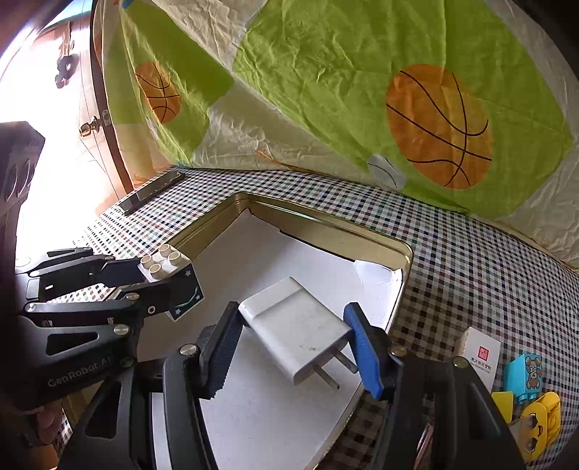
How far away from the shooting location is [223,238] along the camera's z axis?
0.804 ft

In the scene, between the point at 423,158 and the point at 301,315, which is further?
the point at 423,158

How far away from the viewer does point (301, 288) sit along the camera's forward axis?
117mm

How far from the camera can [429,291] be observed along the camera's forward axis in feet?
0.627

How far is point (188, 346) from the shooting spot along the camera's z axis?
2.98 inches

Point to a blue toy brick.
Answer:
[527,376]

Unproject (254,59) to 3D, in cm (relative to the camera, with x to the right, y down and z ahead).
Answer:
(-5.4, -27.5, 23.1)

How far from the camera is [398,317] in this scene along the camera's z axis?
0.175 m

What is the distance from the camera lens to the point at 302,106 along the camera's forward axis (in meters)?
0.270

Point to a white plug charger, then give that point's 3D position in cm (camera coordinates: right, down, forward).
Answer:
[295,334], at (0.2, 3.8, 9.5)

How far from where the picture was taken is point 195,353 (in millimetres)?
73

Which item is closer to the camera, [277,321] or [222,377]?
[222,377]

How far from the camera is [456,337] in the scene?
15.0 centimetres

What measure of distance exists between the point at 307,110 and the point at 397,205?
7.52 inches

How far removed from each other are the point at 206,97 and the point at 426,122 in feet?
1.176

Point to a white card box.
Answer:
(481, 356)

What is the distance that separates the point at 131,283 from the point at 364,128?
1.000 ft

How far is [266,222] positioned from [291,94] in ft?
0.626

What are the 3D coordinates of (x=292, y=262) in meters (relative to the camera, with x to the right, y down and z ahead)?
(0.001, 0.013, 0.224)

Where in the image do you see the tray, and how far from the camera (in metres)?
[402, 253], 0.170 metres

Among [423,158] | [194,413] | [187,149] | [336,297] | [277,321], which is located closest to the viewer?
[194,413]
